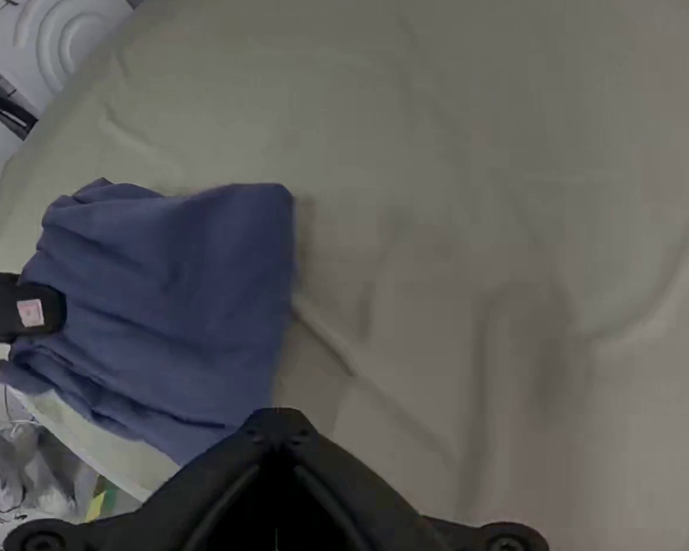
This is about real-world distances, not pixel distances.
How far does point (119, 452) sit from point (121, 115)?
443 mm

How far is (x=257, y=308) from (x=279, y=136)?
0.559 ft

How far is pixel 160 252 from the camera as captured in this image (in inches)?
6.99

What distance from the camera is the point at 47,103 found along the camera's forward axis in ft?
1.960

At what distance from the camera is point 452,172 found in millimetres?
240

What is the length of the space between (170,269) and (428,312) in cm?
15.9

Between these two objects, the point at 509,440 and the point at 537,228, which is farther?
the point at 537,228

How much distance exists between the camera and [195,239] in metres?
0.183

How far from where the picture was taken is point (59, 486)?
591 millimetres

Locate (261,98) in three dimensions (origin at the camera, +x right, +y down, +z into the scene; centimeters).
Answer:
(-8.1, -18.6, 31.3)

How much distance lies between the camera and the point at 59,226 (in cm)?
18.0

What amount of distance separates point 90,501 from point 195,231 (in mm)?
995

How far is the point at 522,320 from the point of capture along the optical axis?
7.63 inches

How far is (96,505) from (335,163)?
1051 millimetres

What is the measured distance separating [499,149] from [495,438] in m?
0.205

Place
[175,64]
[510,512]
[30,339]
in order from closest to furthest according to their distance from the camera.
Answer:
[510,512], [30,339], [175,64]

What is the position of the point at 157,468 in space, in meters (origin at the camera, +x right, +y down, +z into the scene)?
(-0.130, 0.145, 0.194)

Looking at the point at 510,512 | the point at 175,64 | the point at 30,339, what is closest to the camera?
the point at 510,512

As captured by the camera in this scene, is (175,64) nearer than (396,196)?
No

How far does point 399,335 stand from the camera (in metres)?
0.205

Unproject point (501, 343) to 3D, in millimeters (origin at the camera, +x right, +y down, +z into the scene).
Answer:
(97, 41, 191)

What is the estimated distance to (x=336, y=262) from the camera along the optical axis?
23.0 centimetres
